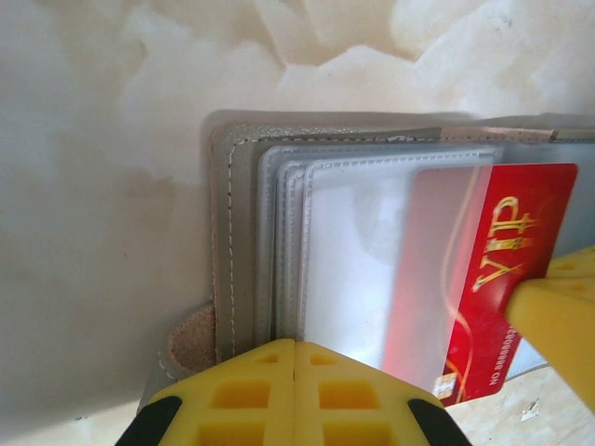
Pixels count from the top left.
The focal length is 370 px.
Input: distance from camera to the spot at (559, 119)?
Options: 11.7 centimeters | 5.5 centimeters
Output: 11.7 centimeters
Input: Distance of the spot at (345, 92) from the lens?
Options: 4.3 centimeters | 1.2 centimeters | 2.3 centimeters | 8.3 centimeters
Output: 8.3 centimeters
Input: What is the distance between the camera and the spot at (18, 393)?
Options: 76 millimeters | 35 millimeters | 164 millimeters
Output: 76 millimeters
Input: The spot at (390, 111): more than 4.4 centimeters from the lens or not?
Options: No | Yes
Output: Yes
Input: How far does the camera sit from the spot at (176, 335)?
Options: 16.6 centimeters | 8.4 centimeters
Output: 8.4 centimeters
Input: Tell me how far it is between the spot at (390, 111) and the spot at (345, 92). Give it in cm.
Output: 1.4 centimeters
